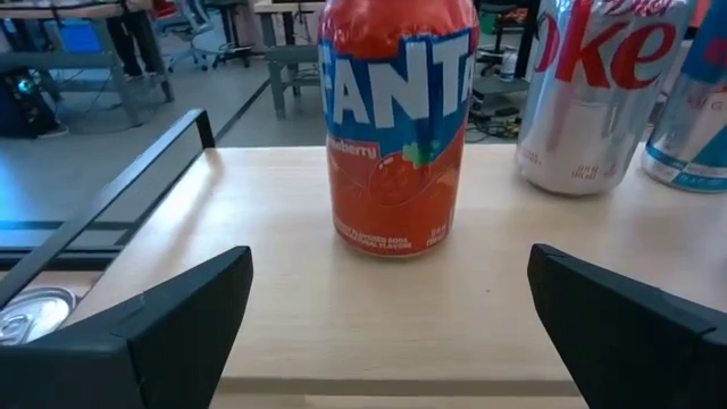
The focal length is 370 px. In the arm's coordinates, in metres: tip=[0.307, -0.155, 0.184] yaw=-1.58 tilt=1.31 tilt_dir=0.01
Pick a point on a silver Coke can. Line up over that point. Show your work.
Silver Coke can: at (609, 43)
Where the gripper would land: (398, 373)
Gap right in the image ≈ 0.109 m
Gap up in the image ≈ 0.107 m
Image right, in the arm's axes = (cos(yaw), sin(yaw)) = (cos(-1.58), sin(-1.58)) = (-0.009, -1.000)
Image up, in the arm's axes = (-sin(yaw), cos(yaw)) = (1.000, -0.009)
Move = gap right × image right + gap up × image up = 0.109 × (-0.009, -1.000) + 0.107 × (1.000, -0.009) = (0.106, -0.110) m
Goal = tip + move = (0.307, -0.155) + (0.106, -0.110) = (0.413, -0.265) m
Distance to move = √(0.106² + (-0.110)²) = 0.153 m
Already lined up (within 0.02 m)? 0.153 ≥ 0.02, so no
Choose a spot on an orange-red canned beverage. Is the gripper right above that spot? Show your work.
Orange-red canned beverage: at (398, 44)
Where the gripper would land: (398, 373)
Gap right in the image ≈ 0.005 m
Gap up in the image ≈ 0.060 m
Image right, in the arm's axes = (cos(yaw), sin(yaw)) = (cos(-1.58), sin(-1.58)) = (-0.009, -1.000)
Image up, in the arm's axes = (-sin(yaw), cos(yaw)) = (1.000, -0.009)
Move = gap right × image right + gap up × image up = 0.005 × (-0.009, -1.000) + 0.060 × (1.000, -0.009) = (0.060, -0.006) m
Goal = tip + move = (0.307, -0.155) + (0.060, -0.006) = (0.367, -0.161) m
Distance to move = √(0.060² + (-0.006)²) = 0.060 m
Lined up (within 0.02 m)? 0.060 ≥ 0.02, so no
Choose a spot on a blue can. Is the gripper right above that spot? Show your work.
Blue can: at (685, 155)
Where the gripper would land: (398, 373)
Gap right in the image ≈ 0.183 m
Gap up in the image ≈ 0.119 m
Image right, in the arm's axes = (cos(yaw), sin(yaw)) = (cos(-1.58), sin(-1.58)) = (-0.009, -1.000)
Image up, in the arm's axes = (-sin(yaw), cos(yaw)) = (1.000, -0.009)
Move = gap right × image right + gap up × image up = 0.183 × (-0.009, -1.000) + 0.119 × (1.000, -0.009) = (0.117, -0.184) m
Goal = tip + move = (0.307, -0.155) + (0.117, -0.184) = (0.424, -0.339) m
Distance to move = √(0.117² + (-0.184)²) = 0.218 m
Lined up (within 0.02 m)? 0.218 ≥ 0.02, so no
